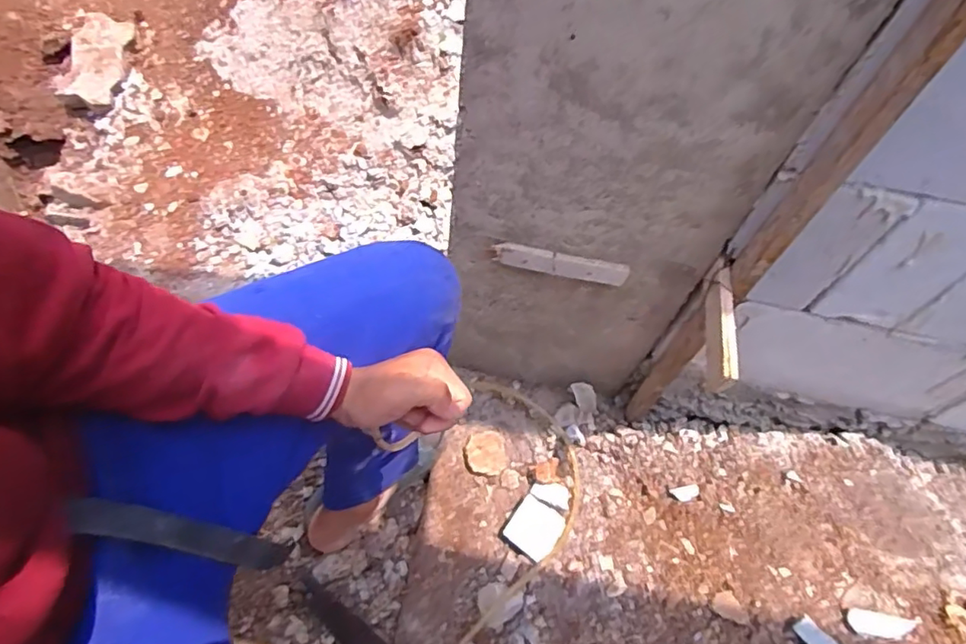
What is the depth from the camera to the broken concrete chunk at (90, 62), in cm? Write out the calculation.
Edges: (113, 18), (79, 110)
Real size across the line of sight ≈ 21.2 cm
Size in the image = √((113 - 79)² + (110 - 18)²) = 98 px
Focal length ≈ 570 px
Distance = focal length × real size / size in the image = 570 × 21.2 / 98 = 123.3 cm
